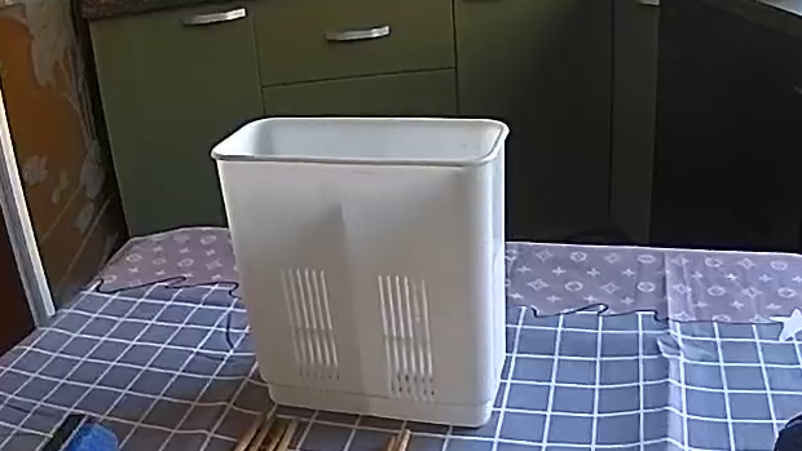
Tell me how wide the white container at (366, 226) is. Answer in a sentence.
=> The white container at (366, 226) measures 140 mm across.
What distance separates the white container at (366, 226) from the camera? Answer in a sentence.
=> The range from the camera to the white container at (366, 226) is 384 mm.
